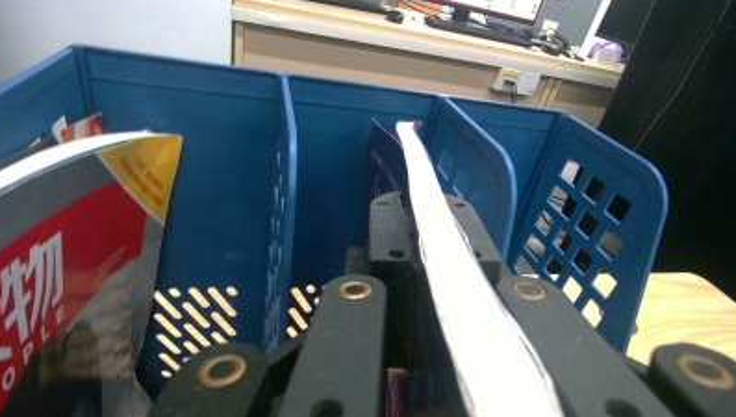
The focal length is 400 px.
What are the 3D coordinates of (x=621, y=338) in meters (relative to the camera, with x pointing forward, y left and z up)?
(0.195, -0.125, -0.064)

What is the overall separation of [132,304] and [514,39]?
1.741 metres

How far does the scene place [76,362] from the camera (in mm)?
161

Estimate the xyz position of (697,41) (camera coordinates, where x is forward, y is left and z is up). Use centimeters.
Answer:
(121.3, -102.9, 52.1)

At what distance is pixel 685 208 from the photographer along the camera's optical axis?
1465 mm

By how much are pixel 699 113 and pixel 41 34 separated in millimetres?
2063

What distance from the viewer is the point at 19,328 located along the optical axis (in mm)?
122

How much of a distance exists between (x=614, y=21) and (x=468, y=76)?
3.728 ft

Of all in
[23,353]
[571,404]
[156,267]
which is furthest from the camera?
[156,267]

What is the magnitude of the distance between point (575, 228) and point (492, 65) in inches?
54.59

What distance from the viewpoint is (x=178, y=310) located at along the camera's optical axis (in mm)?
250

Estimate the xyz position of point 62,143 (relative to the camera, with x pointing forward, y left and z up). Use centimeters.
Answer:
(14.9, 11.3, 2.4)

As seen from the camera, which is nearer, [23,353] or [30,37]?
[23,353]

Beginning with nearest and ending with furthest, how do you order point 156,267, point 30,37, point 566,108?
point 156,267 → point 30,37 → point 566,108

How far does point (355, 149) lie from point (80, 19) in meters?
1.323

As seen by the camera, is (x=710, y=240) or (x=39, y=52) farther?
(x=710, y=240)

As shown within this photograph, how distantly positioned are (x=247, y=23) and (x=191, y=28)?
0.163m

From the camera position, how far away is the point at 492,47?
1445 mm

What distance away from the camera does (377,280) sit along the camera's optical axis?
0.075 meters

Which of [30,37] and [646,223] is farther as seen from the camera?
[30,37]

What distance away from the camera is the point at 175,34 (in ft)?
3.929

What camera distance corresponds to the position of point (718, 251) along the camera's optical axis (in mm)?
1343

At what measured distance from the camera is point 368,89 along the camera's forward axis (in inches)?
7.88
